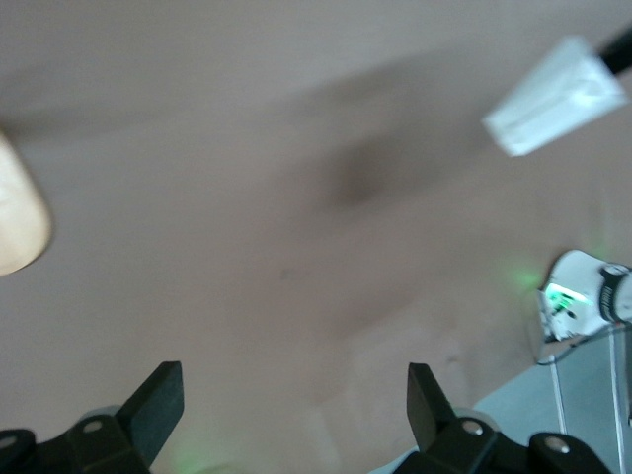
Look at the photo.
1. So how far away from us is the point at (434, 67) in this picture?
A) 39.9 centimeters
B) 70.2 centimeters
B) 70.2 centimeters
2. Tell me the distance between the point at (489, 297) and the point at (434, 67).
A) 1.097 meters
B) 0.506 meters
B) 0.506 meters
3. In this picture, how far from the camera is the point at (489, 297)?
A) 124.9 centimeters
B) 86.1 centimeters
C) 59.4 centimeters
B) 86.1 centimeters
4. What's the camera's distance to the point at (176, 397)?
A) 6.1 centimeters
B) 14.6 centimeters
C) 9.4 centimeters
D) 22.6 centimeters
B) 14.6 centimeters
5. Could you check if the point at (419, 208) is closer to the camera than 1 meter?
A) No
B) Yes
B) Yes
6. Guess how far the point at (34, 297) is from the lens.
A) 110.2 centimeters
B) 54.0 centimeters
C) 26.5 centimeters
B) 54.0 centimeters
